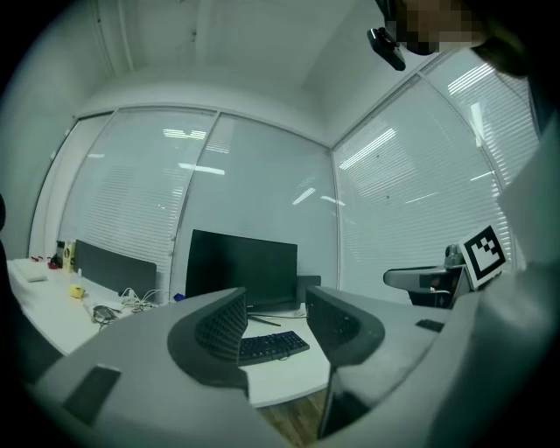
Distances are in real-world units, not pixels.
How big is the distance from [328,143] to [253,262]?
154.4 centimetres

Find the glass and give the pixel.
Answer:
[201, 166]

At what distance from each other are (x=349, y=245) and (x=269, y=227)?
2.246ft

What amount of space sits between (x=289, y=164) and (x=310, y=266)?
0.891 metres

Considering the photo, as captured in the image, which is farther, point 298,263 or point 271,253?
point 298,263

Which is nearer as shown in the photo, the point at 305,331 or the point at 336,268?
the point at 305,331

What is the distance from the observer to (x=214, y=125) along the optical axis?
955mm

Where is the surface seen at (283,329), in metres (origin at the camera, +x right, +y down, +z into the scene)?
(0.018, 0.542, 0.572)

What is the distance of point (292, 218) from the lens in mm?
1026

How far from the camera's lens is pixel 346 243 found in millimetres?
1056

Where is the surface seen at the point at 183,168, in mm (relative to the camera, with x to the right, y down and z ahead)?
(-697, -404, 794)

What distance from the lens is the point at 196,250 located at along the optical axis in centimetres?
54.1

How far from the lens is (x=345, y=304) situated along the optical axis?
73 millimetres

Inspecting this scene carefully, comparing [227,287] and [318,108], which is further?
[318,108]

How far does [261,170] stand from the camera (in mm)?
1018

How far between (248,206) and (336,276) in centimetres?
93.7

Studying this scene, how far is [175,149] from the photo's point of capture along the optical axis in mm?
795

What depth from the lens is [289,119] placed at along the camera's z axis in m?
1.273
